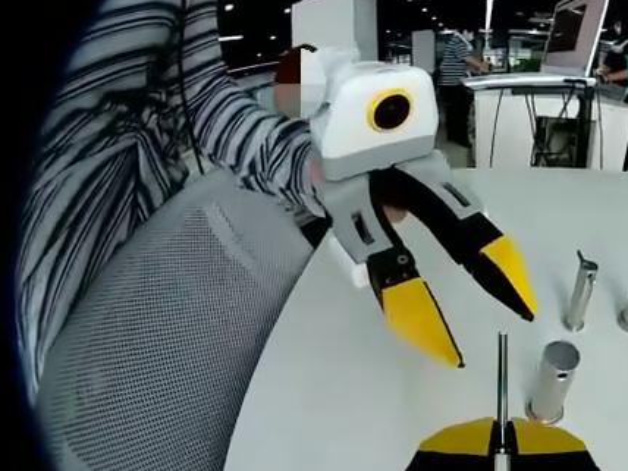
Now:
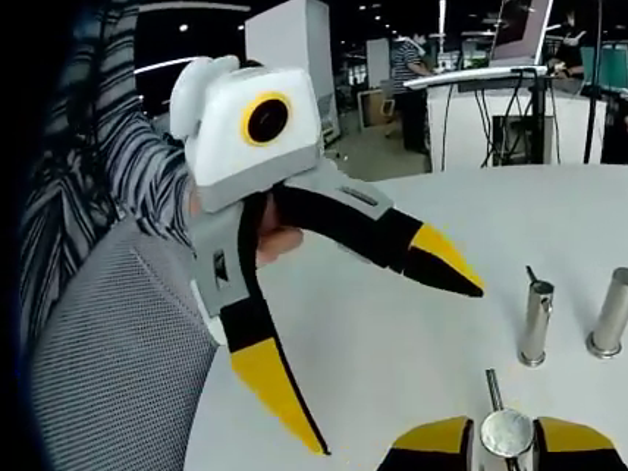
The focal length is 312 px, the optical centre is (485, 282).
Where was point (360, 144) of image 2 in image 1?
hidden
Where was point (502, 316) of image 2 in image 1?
[550, 292]
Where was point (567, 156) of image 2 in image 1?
[608, 161]
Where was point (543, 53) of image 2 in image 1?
[593, 64]
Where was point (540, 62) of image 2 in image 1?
[590, 73]
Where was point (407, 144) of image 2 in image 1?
[449, 135]
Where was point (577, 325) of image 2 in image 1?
[610, 300]
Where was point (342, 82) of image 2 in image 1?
hidden
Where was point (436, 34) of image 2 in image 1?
[482, 30]
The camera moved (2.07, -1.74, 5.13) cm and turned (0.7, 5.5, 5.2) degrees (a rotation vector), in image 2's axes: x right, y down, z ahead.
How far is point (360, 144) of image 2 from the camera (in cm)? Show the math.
Match in image 1: hidden, so can't triangulate
Estimated depth ≈ 372.8 cm
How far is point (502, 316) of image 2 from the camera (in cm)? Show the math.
Match in image 1: (550, 292)
Lens distortion: small
Corrected for the turn = (550, 292) rotated by (-0.7, -5.5, -5.2) degrees = (520, 291)
Shift in y = 291 - 316 = -25 px
Pixels from centre = 291 - 282 = 9 px
Depth = (focal length × move down - pixels from centre × move ahead) / shift = (312 × (-1.74) - 9 × 5.13) / (-25) = (-542.88 - 46.17) / (-25) = -589.05 / (-25) = 23.6 cm
